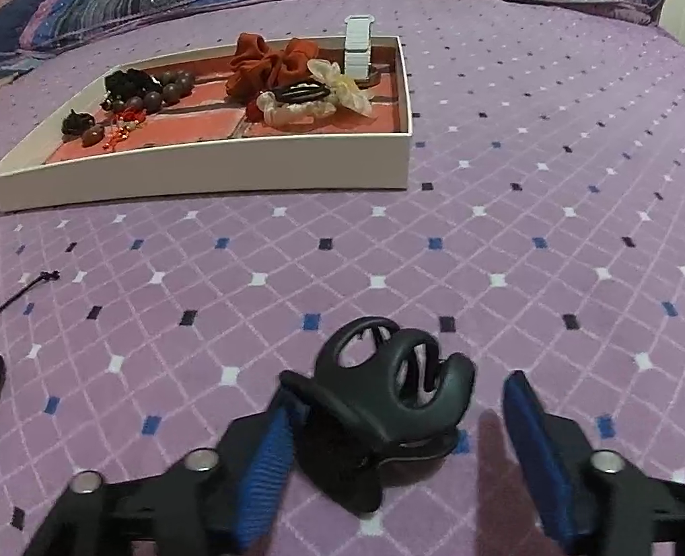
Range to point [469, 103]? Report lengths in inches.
12.3 in
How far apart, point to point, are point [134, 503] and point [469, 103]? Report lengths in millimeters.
343 mm
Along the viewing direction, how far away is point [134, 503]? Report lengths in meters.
0.068 m
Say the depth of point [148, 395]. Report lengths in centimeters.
14.2 cm
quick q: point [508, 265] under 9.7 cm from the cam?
No
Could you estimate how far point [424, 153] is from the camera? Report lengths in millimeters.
258 mm
